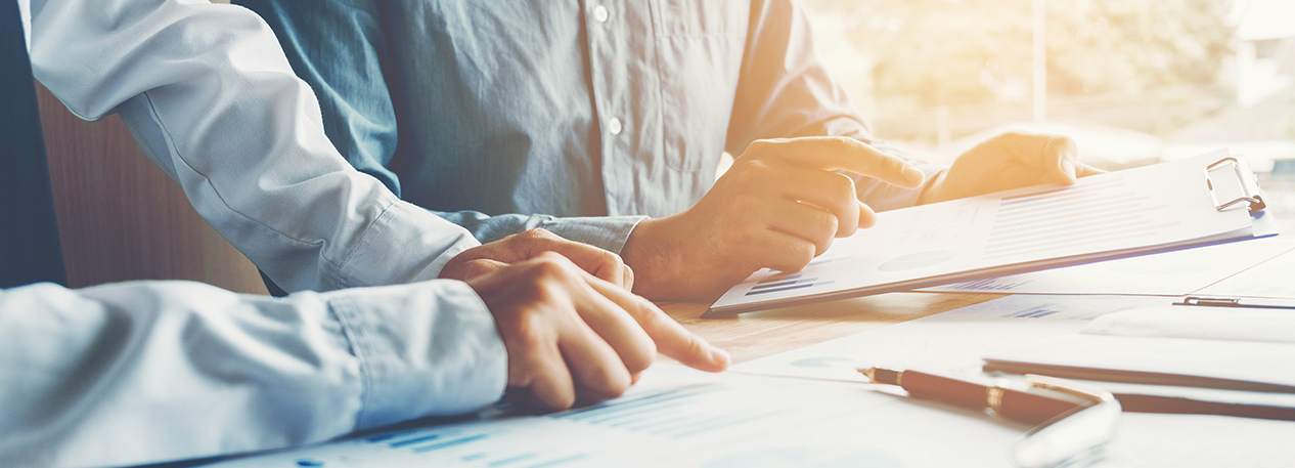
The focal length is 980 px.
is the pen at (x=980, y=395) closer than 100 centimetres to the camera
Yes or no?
Yes

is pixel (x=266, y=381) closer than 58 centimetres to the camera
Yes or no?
Yes

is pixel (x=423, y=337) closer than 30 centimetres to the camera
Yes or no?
No

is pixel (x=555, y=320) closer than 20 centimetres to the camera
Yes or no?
No

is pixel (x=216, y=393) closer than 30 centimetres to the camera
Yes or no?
No

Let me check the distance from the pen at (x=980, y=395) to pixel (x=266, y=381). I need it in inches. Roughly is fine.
Roughly 12 inches

